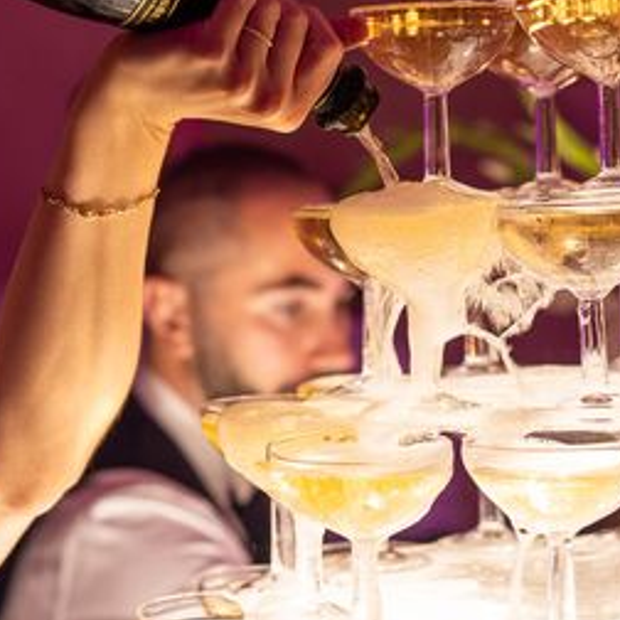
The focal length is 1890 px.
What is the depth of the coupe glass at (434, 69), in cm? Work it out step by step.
Opposite edges: (432, 0), (432, 177)
Actual span ~ 10.7 cm
Apparent span = 177 - 0 = 177 px
Depth = focal length * actual span / apparent span = 1890 * 10.7 / 177 = 114.3 cm
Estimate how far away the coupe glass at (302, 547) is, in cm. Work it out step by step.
Opposite edges: (271, 394), (271, 604)
Actual span ~ 13.0 cm
Apparent span = 604 - 394 = 210 px
Depth = focal length * actual span / apparent span = 1890 * 13.0 / 210 = 117.0 cm
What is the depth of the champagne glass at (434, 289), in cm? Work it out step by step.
Opposite edges: (426, 177), (424, 412)
Actual span ~ 13.5 cm
Apparent span = sqrt((426 - 424)**2 + (412 - 177)**2) = 235 px
Depth = focal length * actual span / apparent span = 1890 * 13.5 / 235 = 108.6 cm
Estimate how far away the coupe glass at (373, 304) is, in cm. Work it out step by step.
Opposite edges: (333, 205), (336, 395)
Actual span ~ 12.4 cm
Apparent span = sqrt((336 - 333)**2 + (395 - 205)**2) = 190 px
Depth = focal length * actual span / apparent span = 1890 * 12.4 / 190 = 123.3 cm
